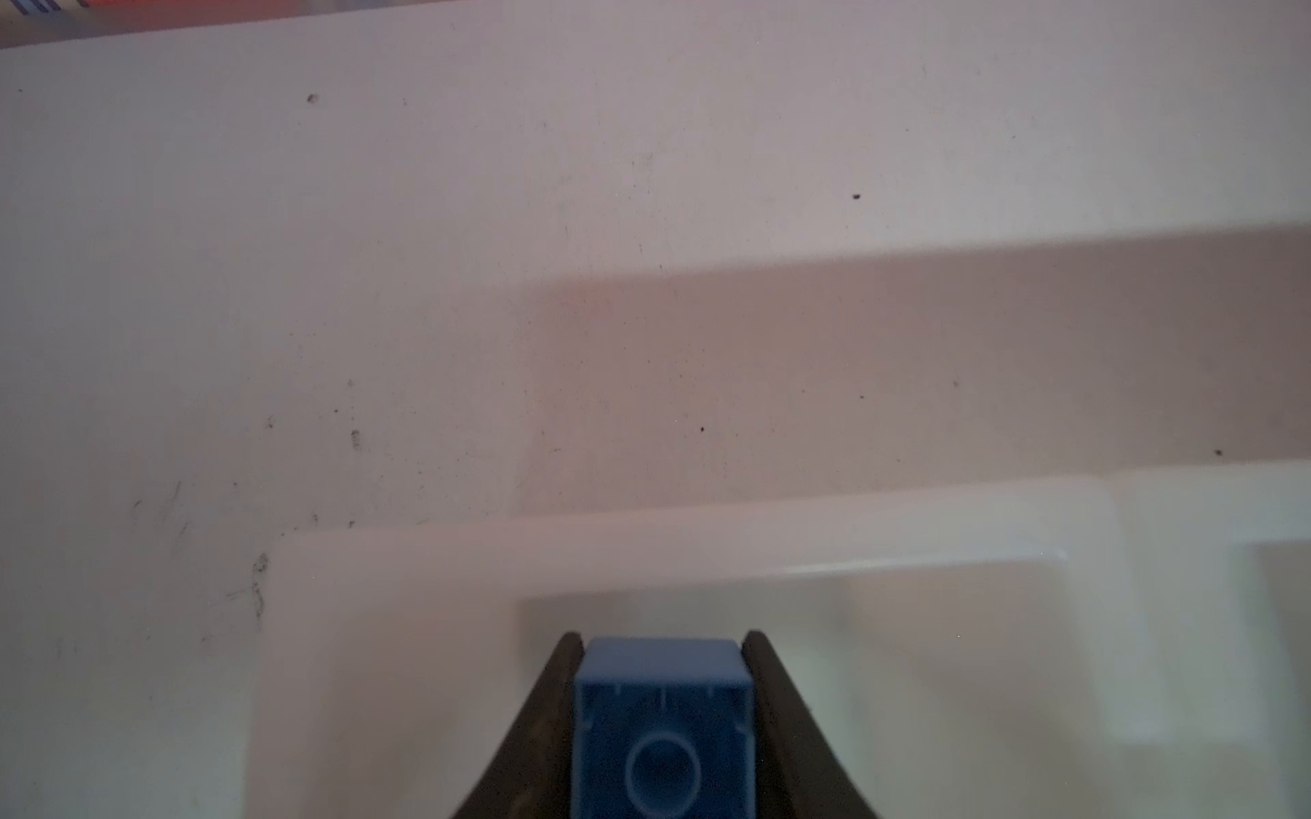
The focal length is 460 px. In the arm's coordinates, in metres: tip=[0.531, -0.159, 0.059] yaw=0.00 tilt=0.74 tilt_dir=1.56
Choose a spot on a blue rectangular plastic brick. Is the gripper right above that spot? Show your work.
Blue rectangular plastic brick: pixel (662, 695)
Going straight down, the gripper lands at: (656, 666)
Error right in the picture ≈ 0.001 m
Error up in the picture ≈ 0.001 m
Picture right, in the arm's axes = (cos(yaw), sin(yaw)) = (cos(0.00), sin(0.00)) = (1.000, 0.000)
Picture up, in the arm's axes = (-sin(yaw), cos(yaw)) = (0.000, 1.000)
Move = error right × picture right + error up × picture up = 0.001 × (1.000, 0.000) + 0.001 × (0.000, 1.000) = (0.001, 0.001) m
Goal = tip + move = (0.531, -0.159) + (0.001, 0.001) = (0.532, -0.158) m
Distance to move = √(0.001² + 0.001²) = 0.001 m
Lined up (within 0.02 m)? 0.001 < 0.02, so yes
